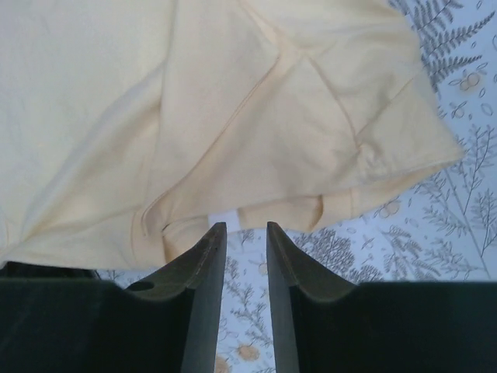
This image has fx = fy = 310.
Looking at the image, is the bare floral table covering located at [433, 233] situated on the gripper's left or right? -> Right for the bare floral table covering located at [433, 233].
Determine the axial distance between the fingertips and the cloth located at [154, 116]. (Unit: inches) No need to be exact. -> About 5 in along the axis.
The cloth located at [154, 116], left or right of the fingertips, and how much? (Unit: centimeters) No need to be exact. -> 8 cm left, roughly.
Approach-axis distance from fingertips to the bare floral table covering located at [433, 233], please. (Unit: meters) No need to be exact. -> Approximately 0.05 m.
